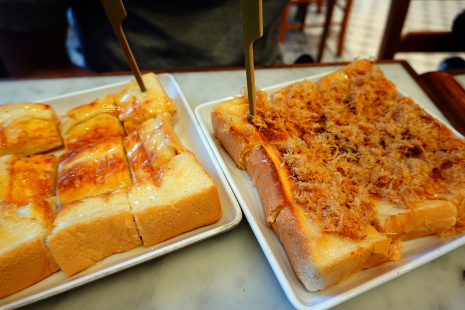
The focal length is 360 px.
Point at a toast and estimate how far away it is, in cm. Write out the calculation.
Position in the image: (92, 231)
Opposite edges: (53, 255), (129, 208)
Apparent size = sqrt((129 - 53)^2 + (255 - 208)^2) = 89 px
Physical size ≈ 4.0 cm
Distance = focal length * physical size / apparent size = 360 * 4.0 / 89 = 16.2 cm
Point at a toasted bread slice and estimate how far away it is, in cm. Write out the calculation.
Position in the image: (325, 243)
Opposite edges: (279, 238), (396, 259)
Apparent size = sqrt((396 - 279)^2 + (259 - 238)^2) = 119 px
Physical size ≈ 4.8 cm
Distance = focal length * physical size / apparent size = 360 * 4.8 / 119 = 14.5 cm
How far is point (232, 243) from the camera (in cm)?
17.4
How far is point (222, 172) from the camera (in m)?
0.182
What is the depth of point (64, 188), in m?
0.180
